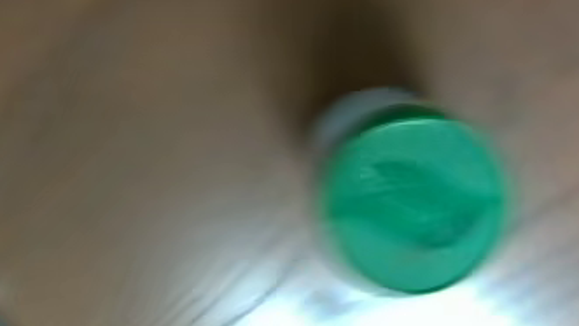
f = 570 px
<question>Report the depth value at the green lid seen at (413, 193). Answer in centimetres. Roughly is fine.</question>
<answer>19</answer>
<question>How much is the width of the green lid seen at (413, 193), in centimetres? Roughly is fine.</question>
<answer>6</answer>
